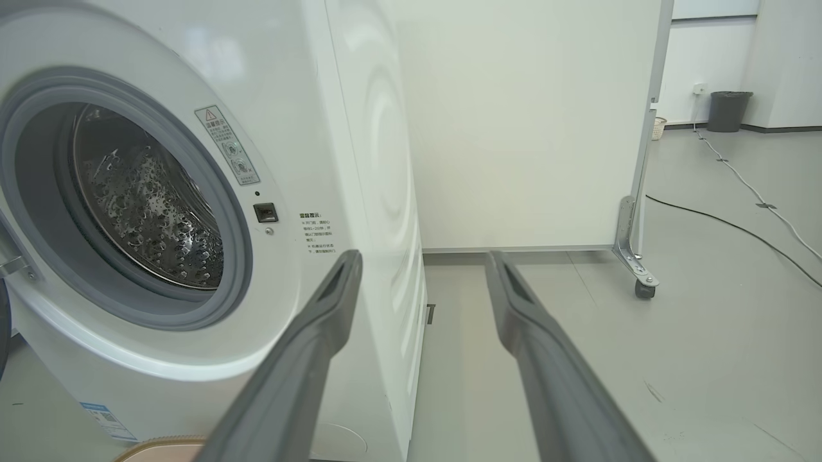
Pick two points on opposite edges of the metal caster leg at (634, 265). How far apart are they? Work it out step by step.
Real size ≈ 26.5 cm
Edge pixels: (619, 209), (644, 298)
Size in the image = √((644 − 619)² + (298 − 209)²) = 92 px
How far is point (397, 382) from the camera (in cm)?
47.9
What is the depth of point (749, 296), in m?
0.786
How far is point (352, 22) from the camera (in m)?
0.336
